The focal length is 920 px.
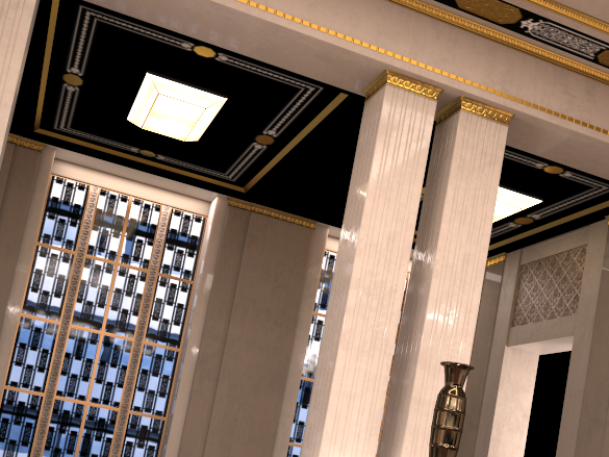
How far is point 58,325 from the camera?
16.9 m

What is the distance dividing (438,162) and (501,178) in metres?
2.90

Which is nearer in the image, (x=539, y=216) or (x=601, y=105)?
(x=601, y=105)

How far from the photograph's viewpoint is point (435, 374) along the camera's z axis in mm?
11012

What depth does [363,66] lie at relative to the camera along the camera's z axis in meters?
11.6

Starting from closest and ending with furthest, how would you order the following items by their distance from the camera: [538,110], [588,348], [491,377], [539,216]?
[538,110] < [588,348] < [539,216] < [491,377]

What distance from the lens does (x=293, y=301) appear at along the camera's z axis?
697 inches

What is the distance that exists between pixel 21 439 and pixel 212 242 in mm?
5026

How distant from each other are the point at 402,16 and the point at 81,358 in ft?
29.2

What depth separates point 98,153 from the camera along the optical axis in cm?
1692

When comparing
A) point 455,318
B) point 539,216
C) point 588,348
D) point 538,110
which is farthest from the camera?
point 539,216

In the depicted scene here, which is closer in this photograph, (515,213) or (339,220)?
(515,213)

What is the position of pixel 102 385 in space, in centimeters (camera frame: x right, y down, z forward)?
(-375, 290, 1686)

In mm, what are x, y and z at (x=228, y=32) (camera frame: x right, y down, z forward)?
(-898, -2288, 11514)

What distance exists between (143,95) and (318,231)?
5368 mm

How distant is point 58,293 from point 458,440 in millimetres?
9792

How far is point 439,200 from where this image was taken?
1171cm

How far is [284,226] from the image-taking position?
59.0ft

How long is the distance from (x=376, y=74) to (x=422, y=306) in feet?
9.57

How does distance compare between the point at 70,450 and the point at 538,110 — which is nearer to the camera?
the point at 538,110

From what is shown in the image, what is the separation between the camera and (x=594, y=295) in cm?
1462

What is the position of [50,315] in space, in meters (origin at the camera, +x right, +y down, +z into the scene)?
(-4.64, 1.60, 16.85)

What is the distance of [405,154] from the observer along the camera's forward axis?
11.5 meters
